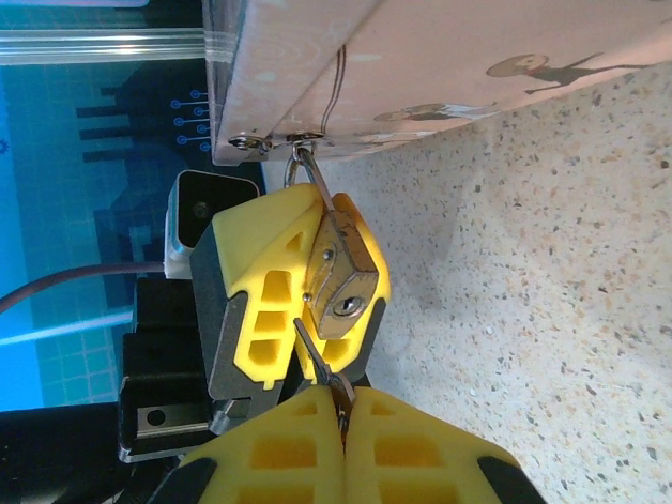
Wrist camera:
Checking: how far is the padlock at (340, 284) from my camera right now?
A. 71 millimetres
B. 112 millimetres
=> B
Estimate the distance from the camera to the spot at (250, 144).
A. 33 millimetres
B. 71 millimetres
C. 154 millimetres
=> C
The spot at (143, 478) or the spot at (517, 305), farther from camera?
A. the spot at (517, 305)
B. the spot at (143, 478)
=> B
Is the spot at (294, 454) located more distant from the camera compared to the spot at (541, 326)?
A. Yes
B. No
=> B
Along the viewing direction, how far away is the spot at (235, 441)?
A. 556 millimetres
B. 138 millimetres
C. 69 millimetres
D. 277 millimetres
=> C
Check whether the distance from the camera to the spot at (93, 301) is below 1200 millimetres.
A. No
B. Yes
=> B
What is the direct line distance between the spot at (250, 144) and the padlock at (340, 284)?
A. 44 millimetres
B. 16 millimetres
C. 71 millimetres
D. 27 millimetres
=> C
